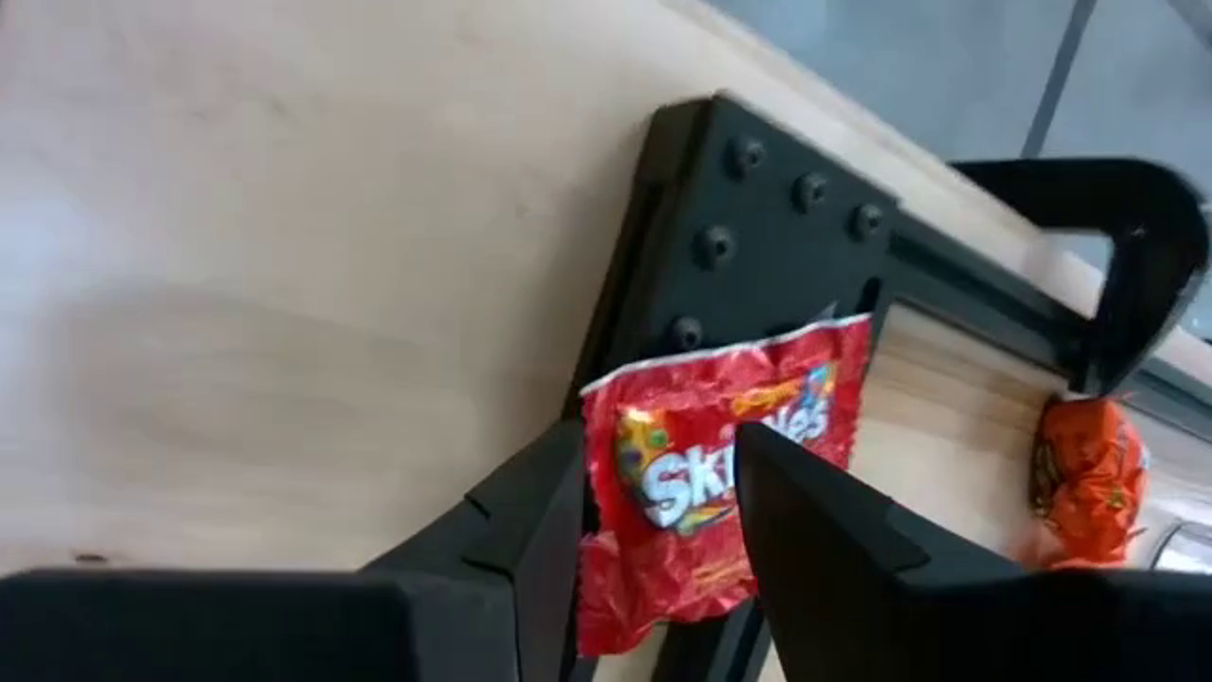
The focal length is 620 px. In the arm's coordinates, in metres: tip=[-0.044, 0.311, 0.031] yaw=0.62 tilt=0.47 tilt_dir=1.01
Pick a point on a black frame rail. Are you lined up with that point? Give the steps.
Black frame rail: at (737, 209)
Spot straight below the gripper: (632, 432)
Error right in the image ≈ 0.030 m
Error up in the image ≈ 0.044 m
Image right, in the arm's axes = (cos(yaw), sin(yaw)) = (cos(0.62), sin(0.62)) = (0.814, 0.581)
Image up, in the arm's axes = (-sin(yaw), cos(yaw)) = (-0.581, 0.814)
Move = error right × image right + error up × image up = 0.030 × (0.814, 0.581) + 0.044 × (-0.581, 0.814) = (-0.001, 0.053) m
Goal = tip + move = (-0.044, 0.311) + (-0.001, 0.053) = (-0.045, 0.364) m
Distance to move = √((-0.001)² + 0.053²) = 0.053 m
Lined up (within 0.02 m)? 0.053 ≥ 0.02, so no
